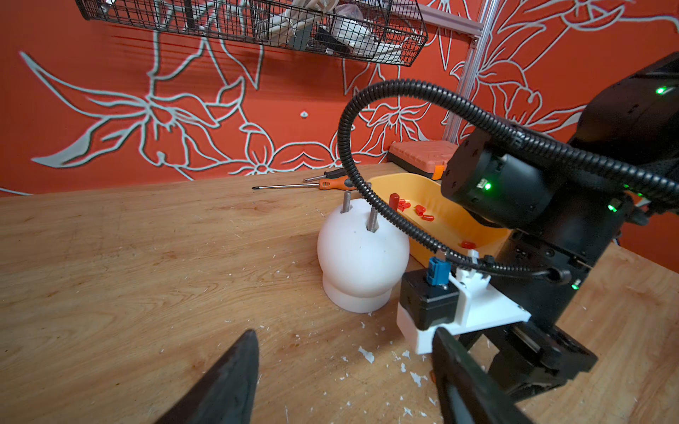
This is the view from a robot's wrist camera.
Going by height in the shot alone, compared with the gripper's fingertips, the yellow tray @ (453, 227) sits higher.
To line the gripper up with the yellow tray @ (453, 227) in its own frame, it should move 222 mm right and 166 mm down.
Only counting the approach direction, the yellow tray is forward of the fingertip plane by 347 mm.
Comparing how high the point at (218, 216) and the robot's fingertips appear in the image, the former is higher.
